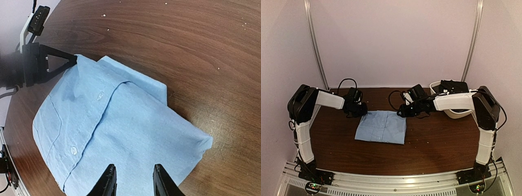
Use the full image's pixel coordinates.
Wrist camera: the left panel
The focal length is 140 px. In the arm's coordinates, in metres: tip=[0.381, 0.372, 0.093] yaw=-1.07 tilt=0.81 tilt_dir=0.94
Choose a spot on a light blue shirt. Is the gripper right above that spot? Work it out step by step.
Light blue shirt: at (122, 134)
Where the gripper would land: (152, 161)
Error right in the image ≈ -0.034 m
Error up in the image ≈ 0.030 m
Image right, in the arm's axes = (cos(yaw), sin(yaw)) = (cos(-1.07), sin(-1.07)) = (0.480, -0.877)
Image up, in the arm's axes = (-sin(yaw), cos(yaw)) = (0.877, 0.480)
Move = error right × image right + error up × image up = -0.034 × (0.480, -0.877) + 0.030 × (0.877, 0.480) = (0.010, 0.044) m
Goal = tip + move = (0.381, 0.372) + (0.010, 0.044) = (0.391, 0.416) m
Length of the move = √(0.010² + 0.044²) = 0.045 m
Lined up (within 0.02 m)? 0.045 ≥ 0.02, so no
